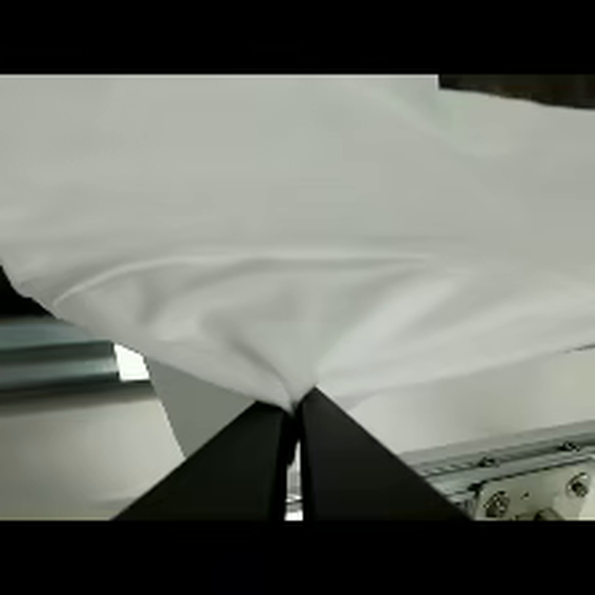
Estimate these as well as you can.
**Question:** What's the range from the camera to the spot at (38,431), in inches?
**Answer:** The depth is 11.8 inches.

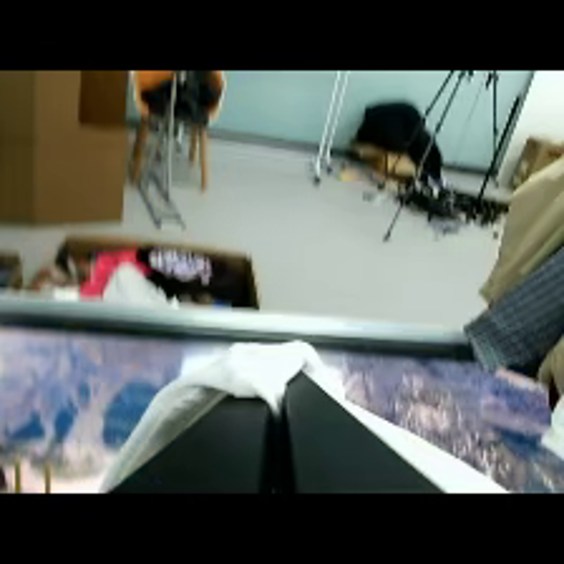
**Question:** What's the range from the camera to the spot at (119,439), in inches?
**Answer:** The depth is 37.8 inches.

